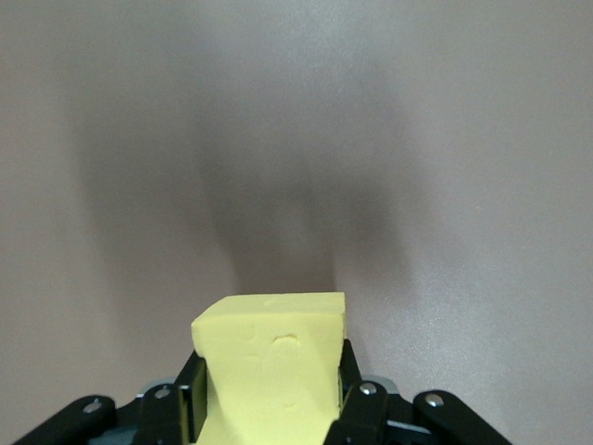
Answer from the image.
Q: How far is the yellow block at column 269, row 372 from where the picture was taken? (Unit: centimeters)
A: 13.1 cm
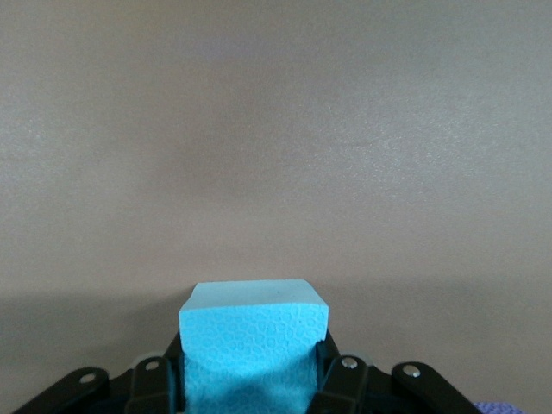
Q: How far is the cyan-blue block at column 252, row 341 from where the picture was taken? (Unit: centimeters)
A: 12.3 cm
